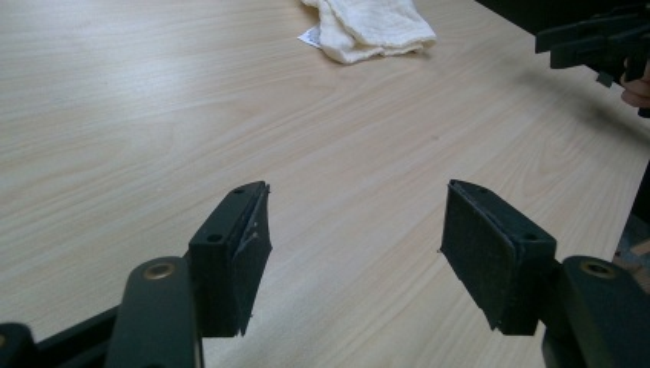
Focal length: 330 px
Out of point [531, 65] and point [94, 16], which one is the farther away?
Answer:
My answer is point [531, 65].
What's the spatial distance between point [94, 16] and point [120, 43]?
Answer:
Close to 1.7 inches.
Between point [531, 65] and point [25, 40], what's the distance?
Answer:
It's about 20.7 inches.
What's the depth of point [610, 77] in this frame?
Answer:
Estimated at 18.7 inches.
Give me the range from the camera to point [25, 40].
Answer:
Estimated at 8.9 inches.
Please estimate how far point [100, 345] lies from point [609, 137].
Answer:
The distance is about 18.6 inches.
How far is point [100, 345] from where the picture was taken?
Answer:
2.4 inches, roughly.
I need to know which is nearer the camera, point [120, 43] or point [609, 137].
Answer:
Point [120, 43] is closer.
